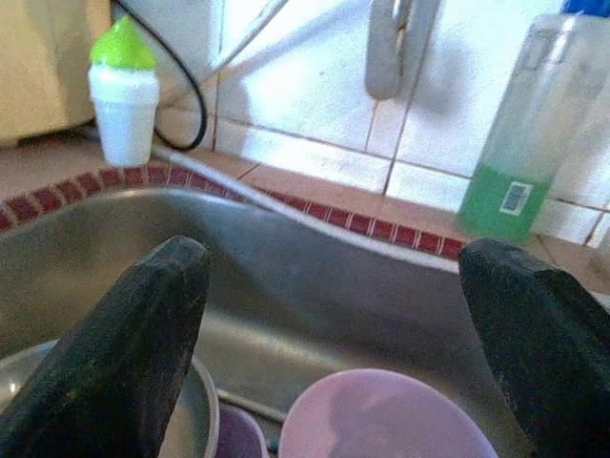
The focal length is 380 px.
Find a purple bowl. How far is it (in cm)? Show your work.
Pixel: (381, 414)
Opposite edges: (288, 413), (464, 413)
Span in pixels = 464 - 288 = 176 px
Real span: about 13.3 cm
Depth = focal length * real span / span in pixels = 380 * 13.3 / 176 = 28.7 cm
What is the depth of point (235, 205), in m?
0.335
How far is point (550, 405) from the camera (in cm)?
6.6
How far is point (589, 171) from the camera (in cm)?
33.1
